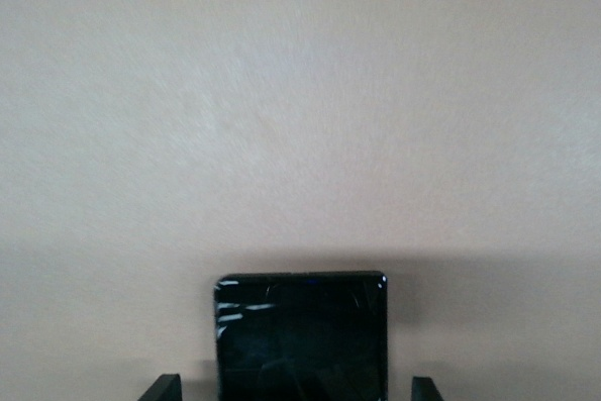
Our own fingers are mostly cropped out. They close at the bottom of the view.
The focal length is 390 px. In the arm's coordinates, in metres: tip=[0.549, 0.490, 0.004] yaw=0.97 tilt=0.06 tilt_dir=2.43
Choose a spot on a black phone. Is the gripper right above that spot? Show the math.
Black phone: at (301, 373)
Spot straight below the gripper: (300, 386)
Gap right in the picture ≈ 0.001 m
Gap up in the picture ≈ 0.009 m
Picture right, in the arm's axes = (cos(yaw), sin(yaw)) = (cos(0.97), sin(0.97)) = (0.565, 0.825)
Picture up, in the arm's axes = (-sin(yaw), cos(yaw)) = (-0.825, 0.565)
Move = gap right * picture right + gap up * picture up = 0.001 * (0.565, 0.825) + 0.009 * (-0.825, 0.565) = (-0.007, 0.006) m
New position = tip + move = (0.549, 0.490) + (-0.007, 0.006) = (0.542, 0.496) m
Length of the move = sqrt((-0.007)^2 + 0.006^2) = 0.009 m
Lined up (within 0.02 m)? 0.009 < 0.02, so yes
